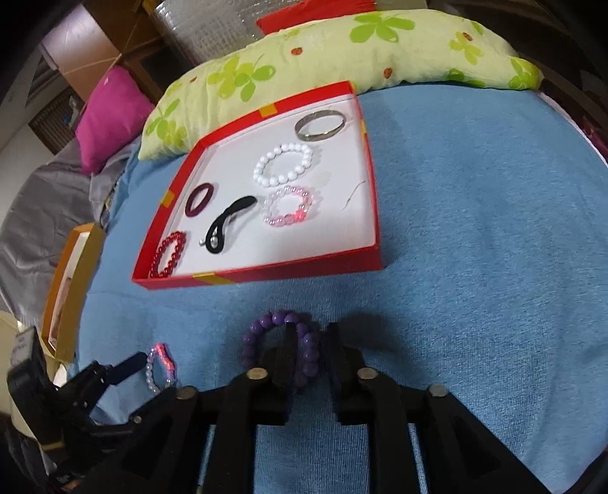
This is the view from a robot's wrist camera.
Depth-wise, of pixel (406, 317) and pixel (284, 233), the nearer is pixel (406, 317).
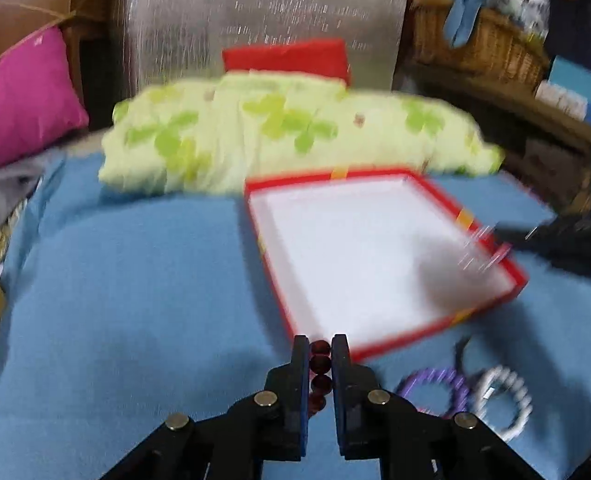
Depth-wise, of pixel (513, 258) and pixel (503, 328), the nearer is pixel (503, 328).
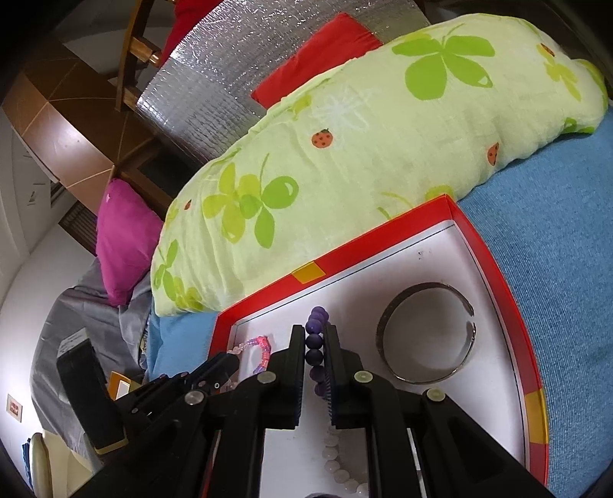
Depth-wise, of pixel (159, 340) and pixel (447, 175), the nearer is pixel (447, 175).
